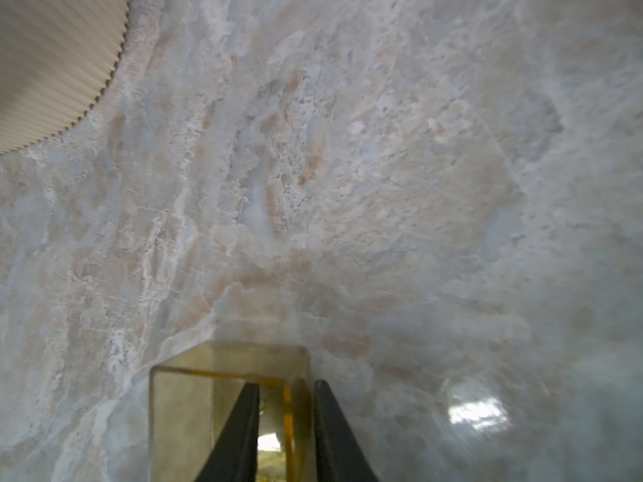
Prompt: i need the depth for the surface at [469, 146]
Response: 0.099 m

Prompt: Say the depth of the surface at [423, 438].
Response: 0.095 m

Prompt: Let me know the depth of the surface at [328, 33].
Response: 0.110 m

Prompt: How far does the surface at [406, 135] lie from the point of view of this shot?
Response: 0.103 m

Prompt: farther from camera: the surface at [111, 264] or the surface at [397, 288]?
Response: the surface at [111, 264]

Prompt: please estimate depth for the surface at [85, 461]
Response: 0.115 m

